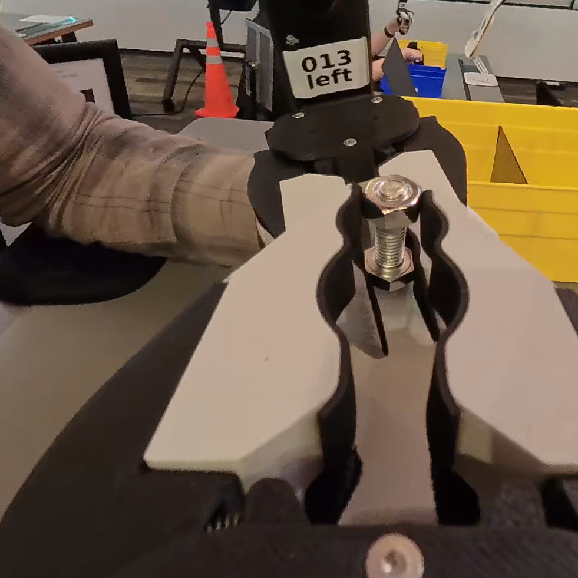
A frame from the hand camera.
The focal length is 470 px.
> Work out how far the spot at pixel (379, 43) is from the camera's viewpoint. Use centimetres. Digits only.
220.5
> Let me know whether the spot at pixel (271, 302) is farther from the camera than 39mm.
yes
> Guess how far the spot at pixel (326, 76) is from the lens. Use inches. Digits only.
8.9
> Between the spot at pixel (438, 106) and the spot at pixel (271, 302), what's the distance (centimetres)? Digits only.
49.0
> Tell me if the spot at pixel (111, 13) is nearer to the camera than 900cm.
yes
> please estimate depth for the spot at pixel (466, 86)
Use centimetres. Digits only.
217.7
